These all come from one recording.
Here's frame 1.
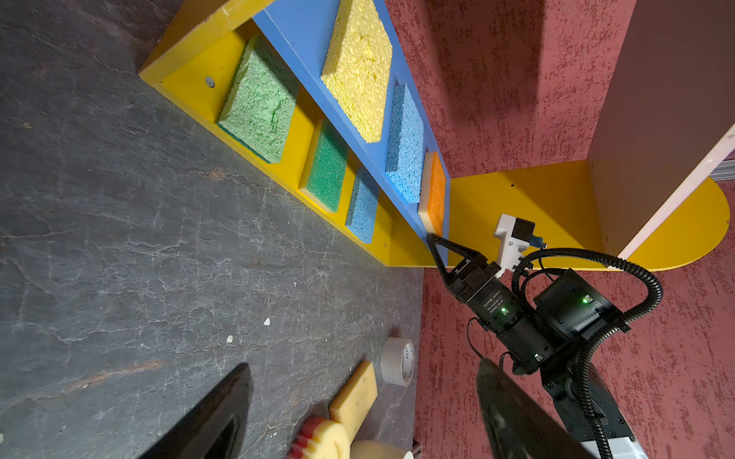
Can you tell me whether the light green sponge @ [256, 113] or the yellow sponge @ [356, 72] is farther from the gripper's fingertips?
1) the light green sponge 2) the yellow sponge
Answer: 1) the light green sponge
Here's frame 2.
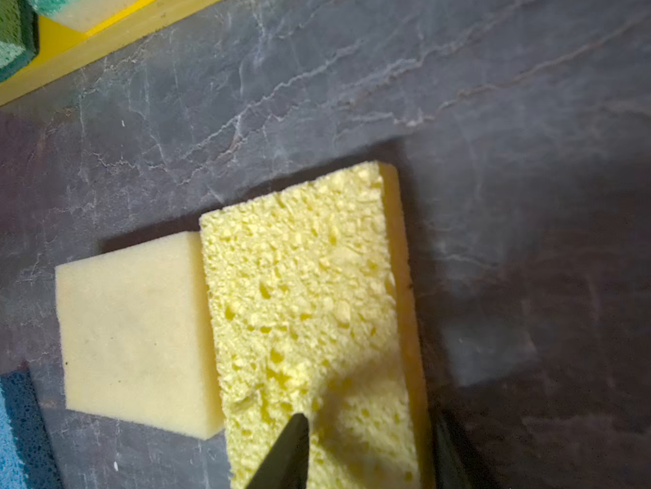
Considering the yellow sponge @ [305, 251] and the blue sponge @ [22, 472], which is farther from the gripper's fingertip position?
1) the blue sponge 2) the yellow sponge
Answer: 1) the blue sponge
